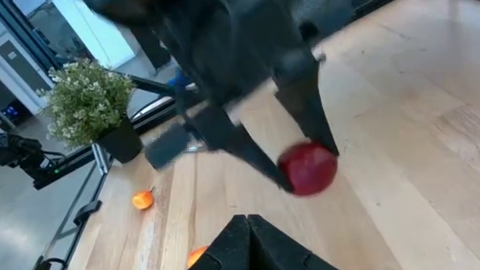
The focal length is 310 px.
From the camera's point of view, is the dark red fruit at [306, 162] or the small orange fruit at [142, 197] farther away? The small orange fruit
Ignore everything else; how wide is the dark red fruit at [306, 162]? 3.7 centimeters
